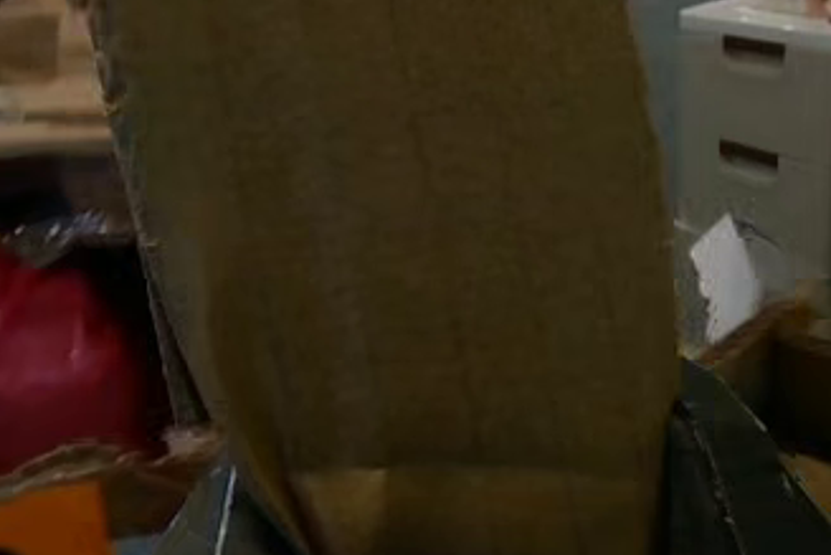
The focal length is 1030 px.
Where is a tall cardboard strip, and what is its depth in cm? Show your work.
Position in the image: (366, 138)
Endpoints: (153, 266), (659, 171)
Apparent size = sqrt((659 - 153)^2 + (266 - 171)^2) = 515 px
Actual size: about 4.0 cm
Depth = focal length * actual size / apparent size = 1030 * 4.0 / 515 = 8.0 cm
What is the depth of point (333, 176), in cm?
7.6
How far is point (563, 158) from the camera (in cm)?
8.0
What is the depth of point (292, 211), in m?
0.075
